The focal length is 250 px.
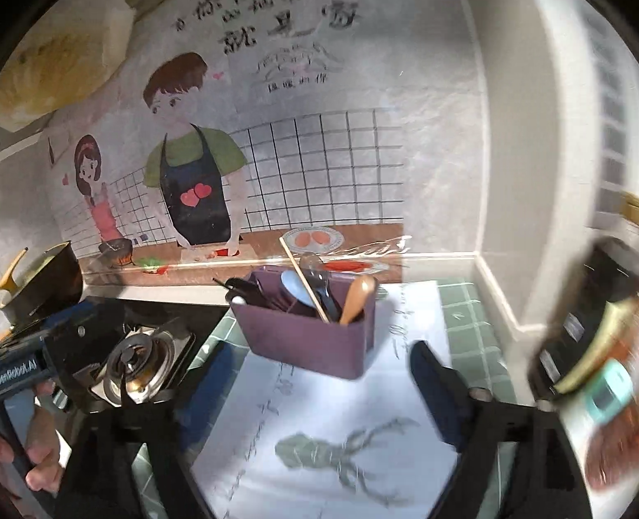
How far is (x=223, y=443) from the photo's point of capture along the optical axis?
0.768 feet

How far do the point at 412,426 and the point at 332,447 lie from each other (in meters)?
0.09

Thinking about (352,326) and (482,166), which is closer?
(352,326)

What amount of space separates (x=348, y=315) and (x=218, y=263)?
0.35 m

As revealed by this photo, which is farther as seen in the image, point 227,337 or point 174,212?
point 174,212

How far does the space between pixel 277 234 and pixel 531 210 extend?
41.5 cm

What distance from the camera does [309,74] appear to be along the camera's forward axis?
31.4cm

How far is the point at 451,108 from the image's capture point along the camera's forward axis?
300 mm

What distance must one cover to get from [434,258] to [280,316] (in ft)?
0.98

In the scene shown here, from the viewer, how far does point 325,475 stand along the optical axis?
195 millimetres

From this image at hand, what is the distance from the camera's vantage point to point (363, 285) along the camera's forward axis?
0.30 meters

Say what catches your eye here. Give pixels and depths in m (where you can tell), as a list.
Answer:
- purple box (306, 336): 0.285 m
- wall (508, 200): 0.279 m
- wooden spoon (358, 299): 0.297 m
- green-tiled tabletop (467, 323): 0.326 m
- blue spoon (296, 291): 0.316 m
- dark pot (46, 282)

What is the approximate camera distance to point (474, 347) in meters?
0.29

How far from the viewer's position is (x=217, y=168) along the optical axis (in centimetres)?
42.1

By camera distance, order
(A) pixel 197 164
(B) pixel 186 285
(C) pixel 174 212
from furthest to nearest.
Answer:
(B) pixel 186 285 > (C) pixel 174 212 > (A) pixel 197 164

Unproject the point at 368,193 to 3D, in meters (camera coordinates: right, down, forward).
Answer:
(0.080, -0.109, 0.402)

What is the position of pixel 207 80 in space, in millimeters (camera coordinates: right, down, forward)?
(-196, -317, 332)

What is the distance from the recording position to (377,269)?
17.94 inches
